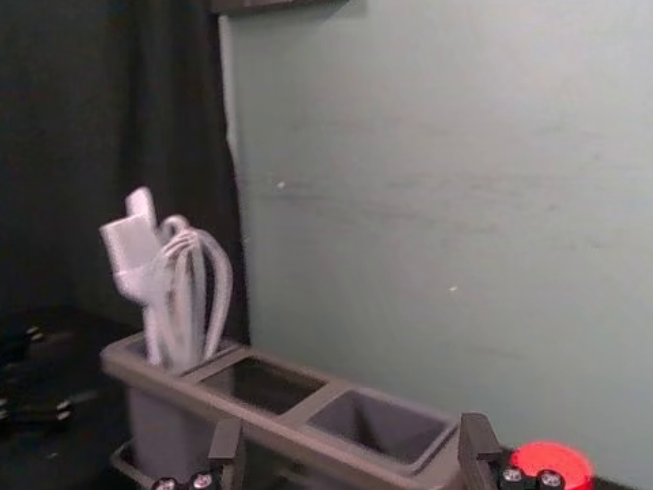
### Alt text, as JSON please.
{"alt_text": "Bundled white cable standing in a grey compartment organizer, seen past a gripper's dark fingers"}

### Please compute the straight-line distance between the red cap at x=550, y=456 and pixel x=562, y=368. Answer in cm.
57.8 cm

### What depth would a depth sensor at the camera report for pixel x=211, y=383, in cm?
30.7 cm

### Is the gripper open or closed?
It's open

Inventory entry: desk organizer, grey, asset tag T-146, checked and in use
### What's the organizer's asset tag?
T-146

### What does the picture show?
A grey organizer with several compartments, one holding a bundled white cable, stands by a pale grey-green panel, with open gripper fingers and a round red object in the foreground.

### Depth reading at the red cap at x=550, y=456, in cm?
22.6 cm

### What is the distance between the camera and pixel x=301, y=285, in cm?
95.8 cm

